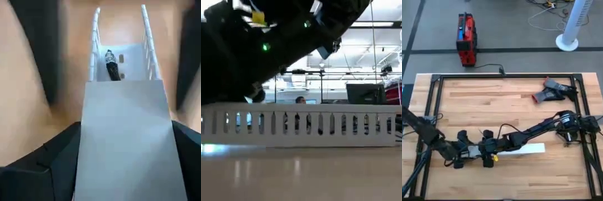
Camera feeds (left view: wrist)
Input: What's the range from the camera to the covered channel located at [125, 128] in cm? No need to be exact. Leave out the unit.
Output: 9
Input: Say the move that gets the fingers lined up with the covered channel located at [125, 128]. Give it in cm. No need to be exact. Leave out the unit. Count right and up as positive.
Output: (+0, +1)
